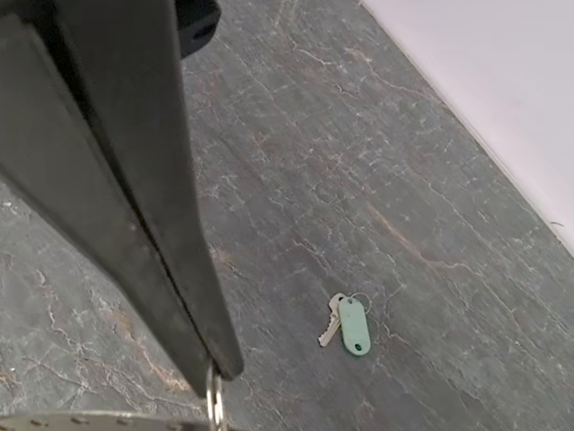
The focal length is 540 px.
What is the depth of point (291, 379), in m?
0.402
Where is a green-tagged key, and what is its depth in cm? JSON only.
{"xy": [351, 312], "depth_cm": 44.6}
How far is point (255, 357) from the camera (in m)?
0.403
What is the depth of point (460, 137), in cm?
61.5
